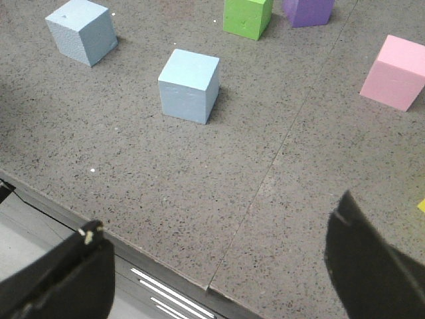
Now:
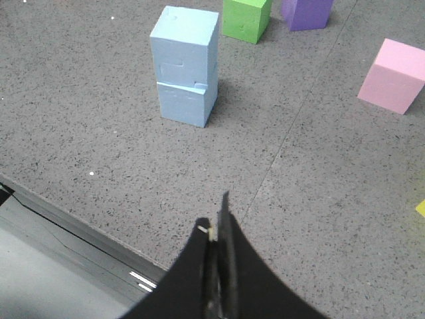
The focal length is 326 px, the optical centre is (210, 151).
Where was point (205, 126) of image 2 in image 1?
[206, 123]
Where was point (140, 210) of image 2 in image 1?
[141, 207]
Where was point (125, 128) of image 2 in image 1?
[126, 125]
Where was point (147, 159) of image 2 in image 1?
[148, 155]
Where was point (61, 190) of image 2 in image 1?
[62, 187]
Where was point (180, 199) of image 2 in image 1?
[181, 196]
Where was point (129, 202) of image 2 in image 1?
[130, 199]
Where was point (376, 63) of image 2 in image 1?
[378, 60]
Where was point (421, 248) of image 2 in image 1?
[423, 246]
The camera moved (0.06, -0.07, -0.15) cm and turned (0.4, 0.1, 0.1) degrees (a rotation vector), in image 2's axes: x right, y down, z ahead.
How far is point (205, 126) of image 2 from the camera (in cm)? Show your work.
In image 1: (206, 123)
Lens distortion: small
Corrected for the turn = (206, 123) rotated by (-0.4, -0.1, -0.1) degrees = (205, 125)
Disparity in y = 125 - 126 = -1 px, too small to triangulate
Estimated depth ≈ 42.0 cm
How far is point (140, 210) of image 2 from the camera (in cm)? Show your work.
In image 1: (141, 207)
Lens distortion: small
Corrected for the turn = (141, 207) rotated by (-0.4, -0.1, -0.1) degrees = (140, 209)
Disparity in y = 209 - 210 = -1 px, too small to triangulate
Estimated depth ≈ 35.1 cm
